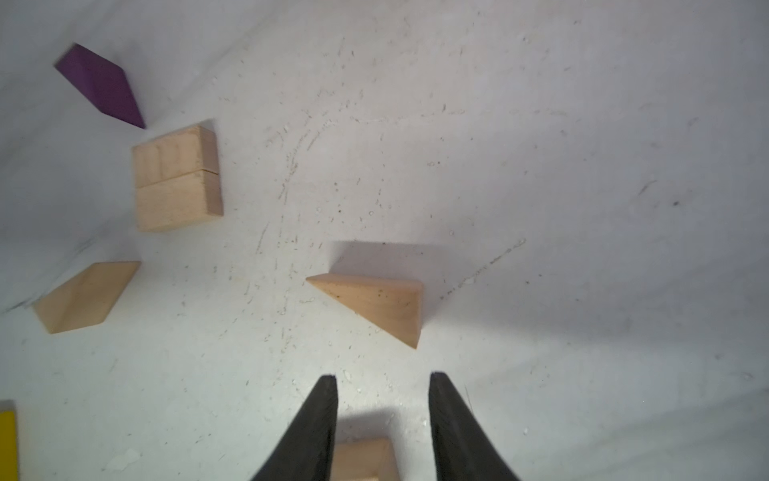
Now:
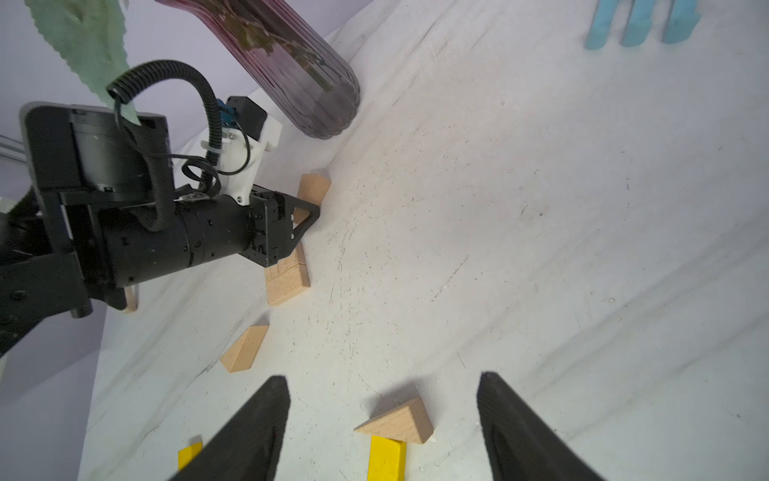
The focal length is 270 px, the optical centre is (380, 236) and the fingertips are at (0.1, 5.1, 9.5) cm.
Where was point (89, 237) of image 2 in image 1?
out of view
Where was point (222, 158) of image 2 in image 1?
out of view
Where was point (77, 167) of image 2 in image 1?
out of view
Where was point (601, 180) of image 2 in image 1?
out of view
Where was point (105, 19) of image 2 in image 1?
out of view
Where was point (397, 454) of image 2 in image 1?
out of view
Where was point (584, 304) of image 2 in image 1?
[700, 370]
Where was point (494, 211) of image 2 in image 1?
[593, 173]
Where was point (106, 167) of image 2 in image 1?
out of view
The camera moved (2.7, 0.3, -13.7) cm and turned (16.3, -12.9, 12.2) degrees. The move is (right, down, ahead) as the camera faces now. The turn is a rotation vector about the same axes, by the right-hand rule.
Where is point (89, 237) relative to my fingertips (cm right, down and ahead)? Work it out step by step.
Match in image 1: out of view, so can't triangulate
Estimated depth ≈ 19.1 cm
Right of the camera = (x - centre x) * depth / focal length = (89 - 380) * 19.1 / 270 = -20.6 cm
Down from the camera = (y - centre y) * depth / focal length = (237 - 236) * 19.1 / 270 = 0.1 cm
Offset = (right, down, depth) - fingertips = (-20.6, 0.1, 19.1) - (0.1, 5.1, 9.5) = (-20.7, -5.0, 9.6) cm
If I closed now, would that point be between the fingertips? no
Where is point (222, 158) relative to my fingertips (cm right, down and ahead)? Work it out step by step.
Match in image 1: out of view, so can't triangulate
Estimated depth ≈ 25.2 cm
Right of the camera ≈ -14.7 cm
Down from the camera ≈ -6.8 cm
Offset = (right, down, depth) - fingertips = (-14.7, -6.8, 25.2) - (0.1, 5.1, 9.5) = (-14.8, -11.9, 15.7) cm
If I closed now, would that point be between the fingertips? no
